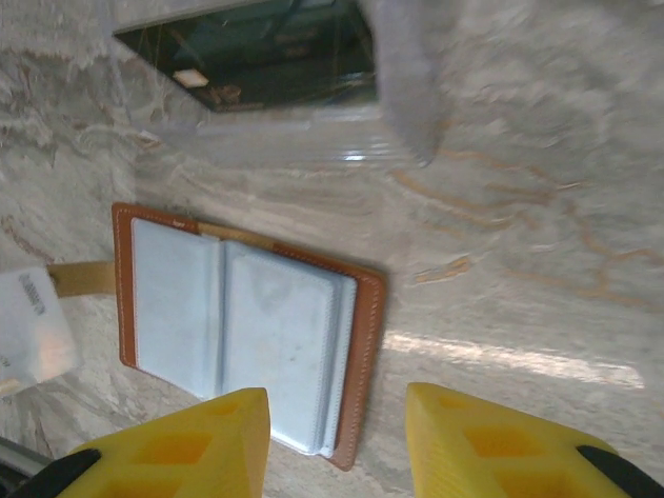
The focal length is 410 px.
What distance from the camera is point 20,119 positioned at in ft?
0.860

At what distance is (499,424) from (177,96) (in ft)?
0.644

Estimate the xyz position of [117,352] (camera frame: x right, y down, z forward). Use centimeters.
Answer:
(-14.6, 7.0, 27.8)

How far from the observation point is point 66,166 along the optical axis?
25.3 centimetres

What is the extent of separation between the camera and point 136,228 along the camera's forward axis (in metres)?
0.222

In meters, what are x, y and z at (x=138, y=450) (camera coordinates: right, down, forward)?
(-0.031, 0.032, 0.065)

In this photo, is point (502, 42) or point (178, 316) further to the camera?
point (178, 316)

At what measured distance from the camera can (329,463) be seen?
0.704 feet

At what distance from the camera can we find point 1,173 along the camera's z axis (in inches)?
11.34

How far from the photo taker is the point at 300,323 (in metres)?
0.183

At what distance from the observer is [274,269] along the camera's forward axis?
18.4 centimetres

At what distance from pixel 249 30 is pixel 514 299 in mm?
128

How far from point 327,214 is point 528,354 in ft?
0.318

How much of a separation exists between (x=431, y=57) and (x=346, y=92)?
0.105 ft

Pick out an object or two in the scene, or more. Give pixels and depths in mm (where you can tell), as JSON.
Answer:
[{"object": "table", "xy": [521, 259], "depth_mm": 147}, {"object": "card holder", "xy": [280, 344], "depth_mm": 192}, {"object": "thin pale card", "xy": [33, 333]}]

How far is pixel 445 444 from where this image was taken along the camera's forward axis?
0.209 ft

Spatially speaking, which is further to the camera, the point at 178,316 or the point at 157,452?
the point at 178,316

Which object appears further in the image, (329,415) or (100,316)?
(100,316)
